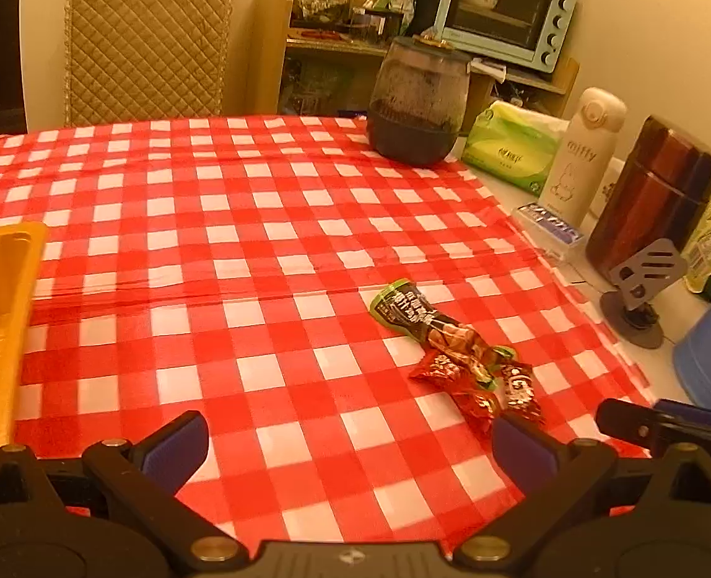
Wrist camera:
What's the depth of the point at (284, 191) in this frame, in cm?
48.7 centimetres.
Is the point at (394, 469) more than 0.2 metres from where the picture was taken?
Yep.
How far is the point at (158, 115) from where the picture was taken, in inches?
42.2 inches.
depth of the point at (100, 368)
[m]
0.274 metres.
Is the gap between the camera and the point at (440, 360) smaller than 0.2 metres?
Nope.
